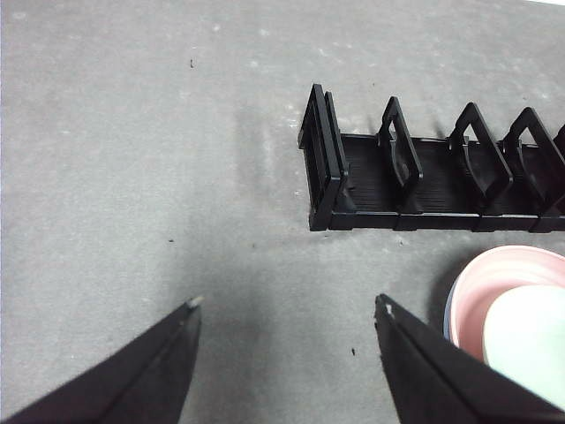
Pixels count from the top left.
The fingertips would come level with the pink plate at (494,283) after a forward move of 21.5 cm.
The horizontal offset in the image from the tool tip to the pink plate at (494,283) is 18.5 cm to the right.
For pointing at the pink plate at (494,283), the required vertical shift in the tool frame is down.
